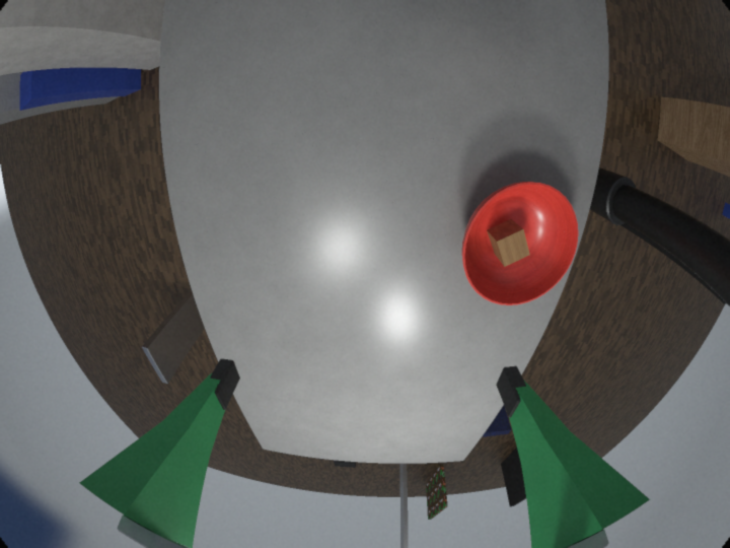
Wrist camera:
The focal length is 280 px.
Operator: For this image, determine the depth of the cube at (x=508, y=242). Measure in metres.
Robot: That's 0.356 metres.
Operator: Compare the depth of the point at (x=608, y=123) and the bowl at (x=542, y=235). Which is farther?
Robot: The point at (x=608, y=123), I'd say.
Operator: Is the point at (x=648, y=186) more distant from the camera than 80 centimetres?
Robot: Yes.
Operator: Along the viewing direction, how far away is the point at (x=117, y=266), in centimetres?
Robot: 148.1 centimetres from the camera.
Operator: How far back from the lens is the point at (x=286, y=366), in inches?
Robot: 22.7 inches, roughly.
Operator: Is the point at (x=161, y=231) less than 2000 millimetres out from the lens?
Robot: Yes.
